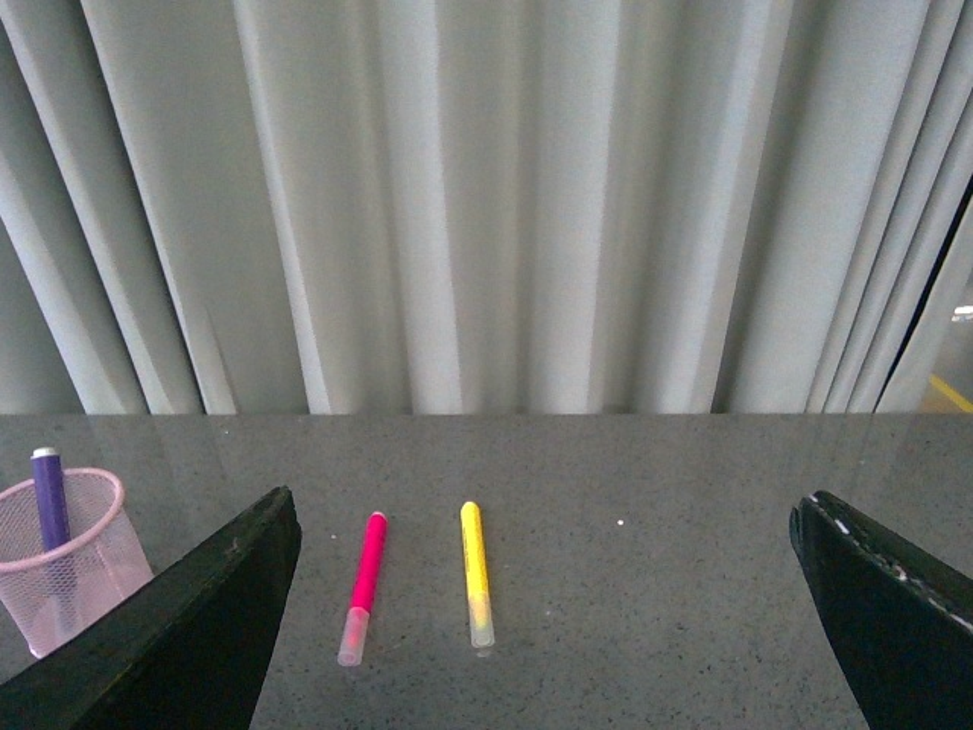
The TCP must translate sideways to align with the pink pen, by ten centimetres left.
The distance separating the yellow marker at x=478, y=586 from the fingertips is thirty-seven centimetres.
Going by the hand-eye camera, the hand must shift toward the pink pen down.
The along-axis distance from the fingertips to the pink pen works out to twenty-two centimetres.
